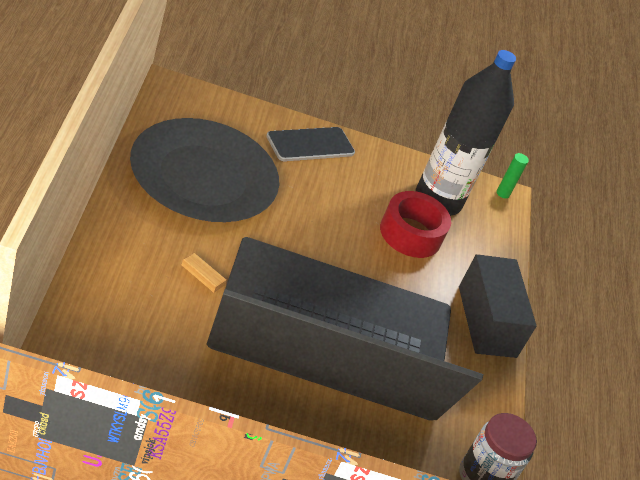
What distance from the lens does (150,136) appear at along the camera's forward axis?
1.950 m

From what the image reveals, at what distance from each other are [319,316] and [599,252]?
1.787m

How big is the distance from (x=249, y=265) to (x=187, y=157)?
252mm

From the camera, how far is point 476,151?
194.3 centimetres

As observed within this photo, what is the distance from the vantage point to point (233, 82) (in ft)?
11.336

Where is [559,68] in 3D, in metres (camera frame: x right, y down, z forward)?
(0.805, -0.576, 4.011)

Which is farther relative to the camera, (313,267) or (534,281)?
(534,281)

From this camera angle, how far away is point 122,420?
1.359 metres

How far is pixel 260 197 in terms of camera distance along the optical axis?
6.313 feet

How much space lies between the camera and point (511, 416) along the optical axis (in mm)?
1614

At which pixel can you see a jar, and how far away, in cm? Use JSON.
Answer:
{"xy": [499, 449], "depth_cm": 157.2}

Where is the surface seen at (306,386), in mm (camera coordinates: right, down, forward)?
(-19, 208, 1691)

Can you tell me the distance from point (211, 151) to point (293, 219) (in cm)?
18.7

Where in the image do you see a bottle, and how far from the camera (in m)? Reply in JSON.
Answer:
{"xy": [469, 134], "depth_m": 1.921}

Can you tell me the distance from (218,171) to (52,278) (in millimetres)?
374

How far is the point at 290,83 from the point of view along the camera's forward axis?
3.529 m

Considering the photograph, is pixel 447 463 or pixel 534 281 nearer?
pixel 447 463

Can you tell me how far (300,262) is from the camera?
6.059 feet

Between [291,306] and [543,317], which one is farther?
[543,317]
